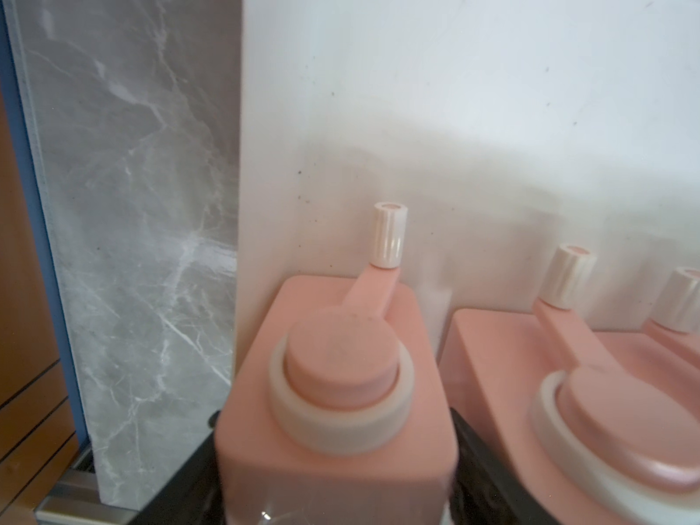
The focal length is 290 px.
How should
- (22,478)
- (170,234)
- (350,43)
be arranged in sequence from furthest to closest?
1. (22,478)
2. (170,234)
3. (350,43)

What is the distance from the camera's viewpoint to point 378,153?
108mm

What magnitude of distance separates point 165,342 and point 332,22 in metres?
0.15

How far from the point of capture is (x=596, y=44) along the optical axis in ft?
0.31

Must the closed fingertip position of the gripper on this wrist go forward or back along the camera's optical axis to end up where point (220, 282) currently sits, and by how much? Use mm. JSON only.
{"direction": "forward", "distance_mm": 36}

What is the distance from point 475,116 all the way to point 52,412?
1.022 ft

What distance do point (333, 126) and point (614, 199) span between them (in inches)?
4.23

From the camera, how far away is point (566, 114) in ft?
0.33

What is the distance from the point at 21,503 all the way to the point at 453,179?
332 mm

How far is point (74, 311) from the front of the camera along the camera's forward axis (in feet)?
0.47

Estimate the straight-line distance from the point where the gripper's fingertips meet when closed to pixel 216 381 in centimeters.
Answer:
9.2

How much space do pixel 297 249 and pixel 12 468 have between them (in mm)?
241

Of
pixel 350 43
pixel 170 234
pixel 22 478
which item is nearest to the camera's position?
pixel 350 43

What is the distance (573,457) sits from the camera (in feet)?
0.22

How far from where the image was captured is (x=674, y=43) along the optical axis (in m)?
0.09

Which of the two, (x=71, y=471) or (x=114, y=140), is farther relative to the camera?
(x=71, y=471)

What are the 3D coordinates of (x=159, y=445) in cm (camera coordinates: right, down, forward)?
(-11.7, 10.5, 17.9)

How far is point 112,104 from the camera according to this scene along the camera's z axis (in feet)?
0.34

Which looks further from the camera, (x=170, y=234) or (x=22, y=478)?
(x=22, y=478)

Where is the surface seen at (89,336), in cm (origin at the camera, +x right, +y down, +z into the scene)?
(-13.2, 3.5, 14.7)

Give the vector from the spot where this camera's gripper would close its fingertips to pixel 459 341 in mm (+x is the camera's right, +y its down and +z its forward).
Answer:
(42, -22, 15)

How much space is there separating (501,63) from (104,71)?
13.5 cm

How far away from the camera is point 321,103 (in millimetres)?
101

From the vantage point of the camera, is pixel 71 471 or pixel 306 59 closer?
pixel 306 59

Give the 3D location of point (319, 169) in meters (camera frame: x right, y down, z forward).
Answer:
(-0.012, -0.033, 0.110)

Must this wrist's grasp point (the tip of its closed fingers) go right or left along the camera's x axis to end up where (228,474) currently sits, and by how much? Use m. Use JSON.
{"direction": "left", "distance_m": 0.023}

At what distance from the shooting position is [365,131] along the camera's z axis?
0.10 metres
